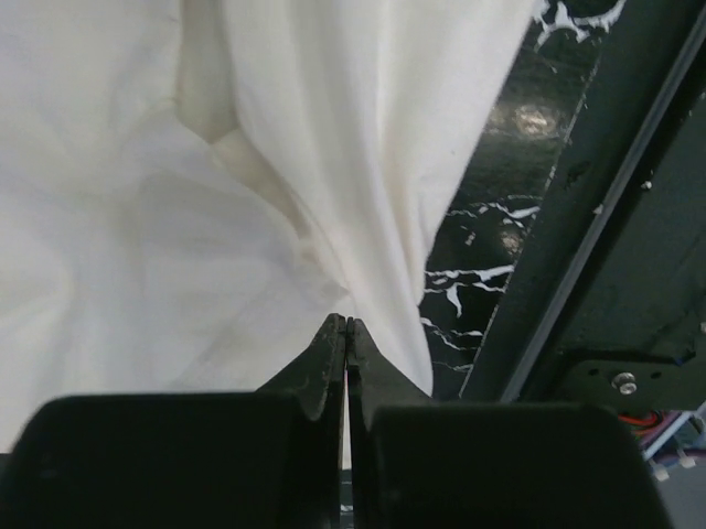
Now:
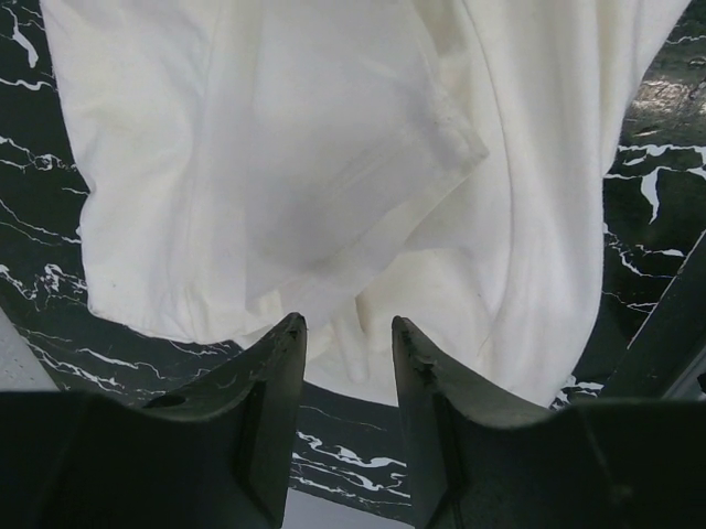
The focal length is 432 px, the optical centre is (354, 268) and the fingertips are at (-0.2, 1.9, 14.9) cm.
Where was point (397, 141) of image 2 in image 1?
[269, 295]
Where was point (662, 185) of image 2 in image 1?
[461, 294]
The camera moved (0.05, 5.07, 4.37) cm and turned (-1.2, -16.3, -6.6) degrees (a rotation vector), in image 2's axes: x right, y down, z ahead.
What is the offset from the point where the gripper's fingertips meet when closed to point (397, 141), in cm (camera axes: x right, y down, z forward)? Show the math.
Match in image 1: (269, 295)
Lens distortion: small
Corrected for the turn = (269, 295) rotated by (1.2, 16.3, 6.6) degrees = (391, 283)
Disparity in y = 283 - 141 = 142 px
Pixels from centre = 283 - 268 = 15 px
Depth = (focal length * move down - pixels from centre * move ahead) / disparity = (432 * 5.07 - 15 * 4.37) / 142 = (2190.24 - 65.55) / 142 = 2124.69 / 142 = 15.0 cm
Right of the camera = (x - centre x) * depth / focal length = (397 - 354) * 15.0 / 432 = 1.5 cm
Down from the camera = (y - centre y) * depth / focal length = (141 - 268) * 15.0 / 432 = -4.4 cm
From the fingertips = (right, down, depth) - fingertips = (1.5, -4.4, 15.0) - (-0.2, 1.9, 14.9) = (1.7, -6.3, 0.1) cm
Between the fingers? no
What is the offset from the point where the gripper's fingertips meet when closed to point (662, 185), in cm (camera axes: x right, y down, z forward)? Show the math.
Match in image 1: (461, 294)
Lens distortion: small
Corrected for the turn = (461, 294) rotated by (1.2, 16.3, 6.6) degrees = (601, 309)
Disparity in y = 309 - 185 = 124 px
Pixels from centre = 309 - 268 = 41 px
Depth = (focal length * move down - pixels from centre * move ahead) / disparity = (432 * 5.07 - 41 * 4.37) / 124 = (2190.24 - 179.17) / 124 = 2011.07 / 124 = 16.2 cm
Right of the camera ~ 11.7 cm
Down from the camera ~ -3.2 cm
From the fingertips = (right, down, depth) - fingertips = (11.7, -3.2, 16.2) - (-0.2, 1.9, 14.9) = (11.9, -5.1, 1.3) cm
Between the fingers? no
